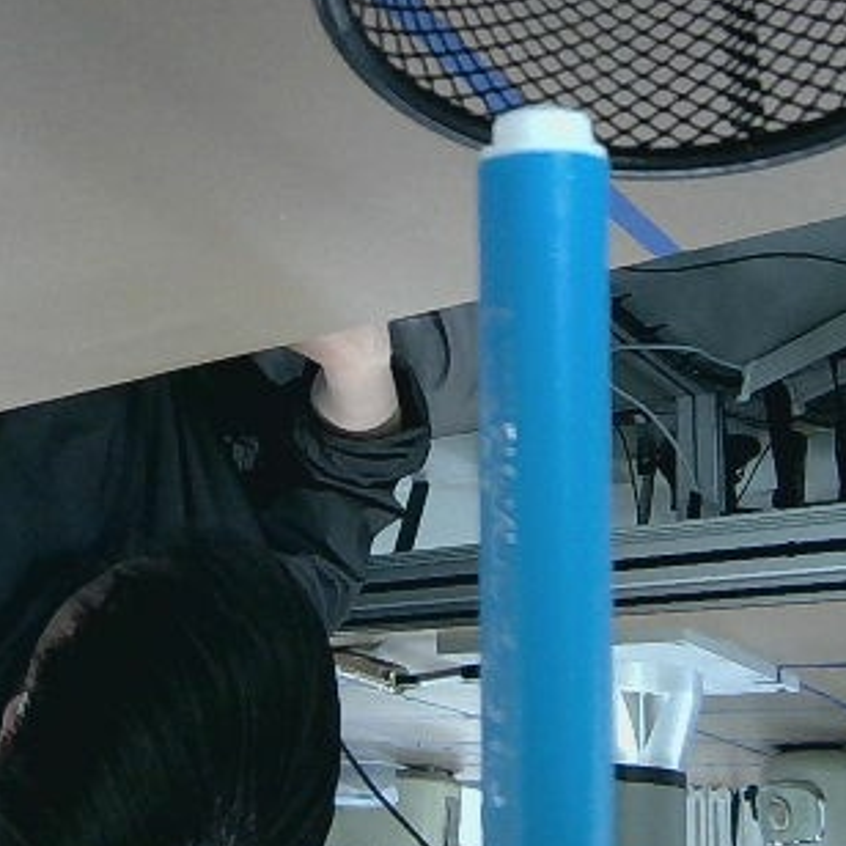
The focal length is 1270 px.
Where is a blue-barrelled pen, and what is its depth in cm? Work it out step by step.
Position in the image: (545, 509)
Edges: (480, 514), (610, 513)
Size in pixels = sqrt((610 - 480)**2 + (514 - 513)**2) = 130 px
True size ~ 1.3 cm
Distance from the camera = focal length * true size / size in pixels = 1270 * 1.3 / 130 = 12.7 cm
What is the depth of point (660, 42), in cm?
19.8
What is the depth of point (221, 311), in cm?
49.2
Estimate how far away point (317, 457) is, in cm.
111.4
